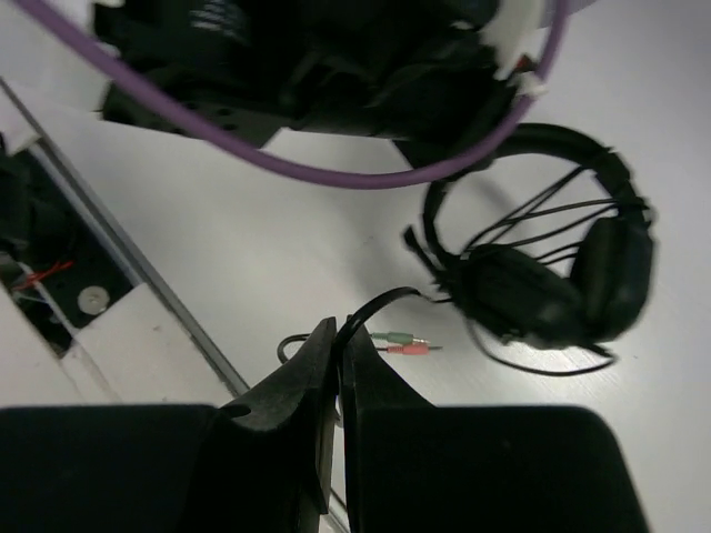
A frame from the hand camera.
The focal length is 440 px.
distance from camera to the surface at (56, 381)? 43.7 centimeters
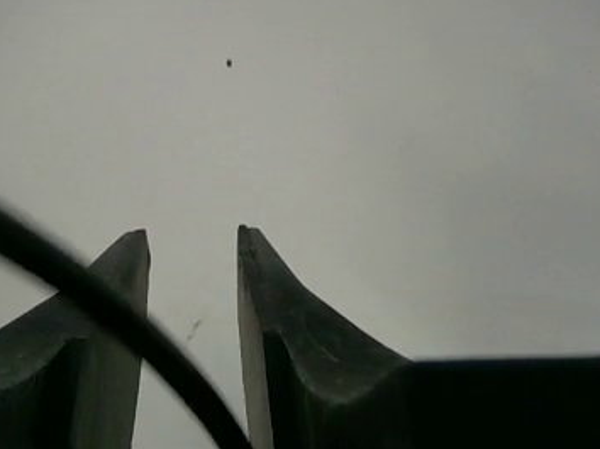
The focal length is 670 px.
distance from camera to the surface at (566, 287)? 25.7 centimeters
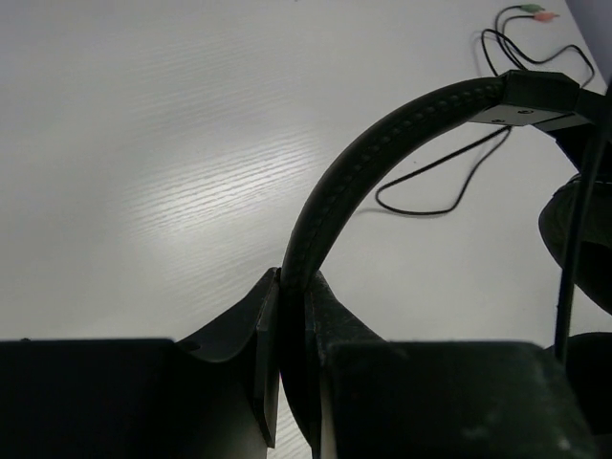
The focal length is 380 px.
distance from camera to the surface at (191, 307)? 27.7 centimeters
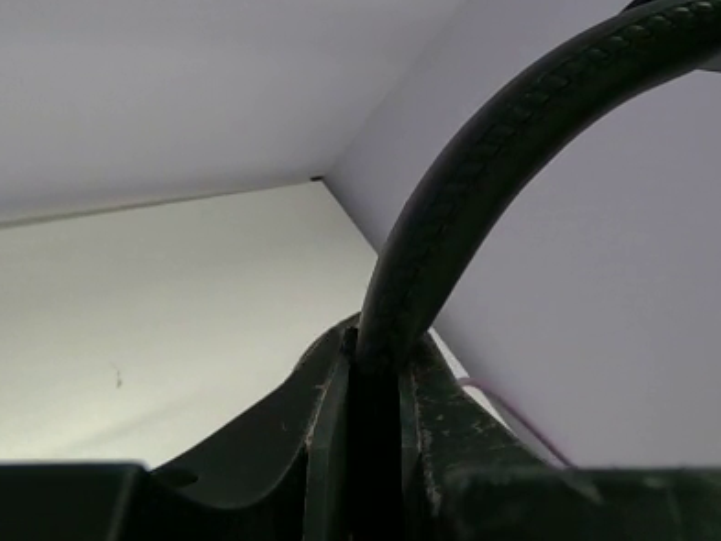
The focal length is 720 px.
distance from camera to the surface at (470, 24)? 90.0 centimeters
